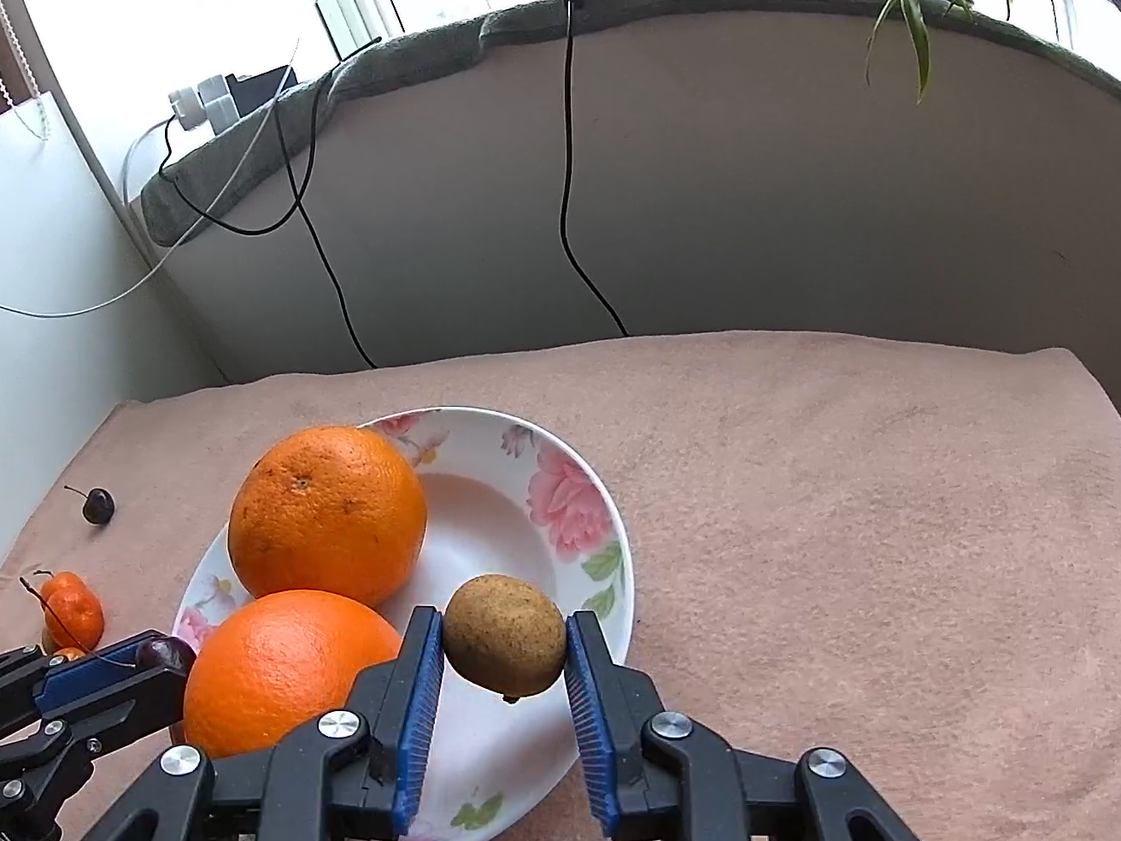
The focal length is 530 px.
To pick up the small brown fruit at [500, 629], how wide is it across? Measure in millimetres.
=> 28
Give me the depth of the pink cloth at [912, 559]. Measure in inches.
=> 5.5
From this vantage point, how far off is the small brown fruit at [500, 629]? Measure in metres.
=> 0.108
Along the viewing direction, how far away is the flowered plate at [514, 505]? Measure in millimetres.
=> 189
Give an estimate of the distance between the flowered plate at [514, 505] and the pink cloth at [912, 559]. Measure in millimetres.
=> 148
